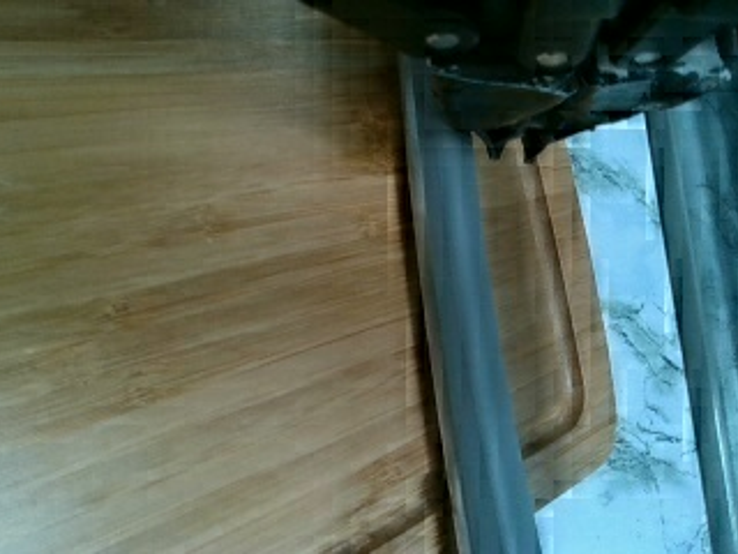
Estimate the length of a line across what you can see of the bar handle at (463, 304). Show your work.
True span ≈ 1.7 cm
Edge pixels: (425, 311), (494, 300)
Span in the image = sqrt((494 - 425)^2 + (311 - 300)^2) = 70 px
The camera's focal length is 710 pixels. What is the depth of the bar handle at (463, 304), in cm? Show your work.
Distance from the camera = focal length * true span / span in the image = 710 * 1.7 / 70 = 17.2 cm
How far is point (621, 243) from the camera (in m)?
0.277
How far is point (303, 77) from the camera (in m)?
0.174
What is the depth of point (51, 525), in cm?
12.5
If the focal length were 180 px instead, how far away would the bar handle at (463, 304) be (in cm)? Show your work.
Distance from the camera = focal length * true span / span in the image = 180 * 1.7 / 70 = 4.4 cm
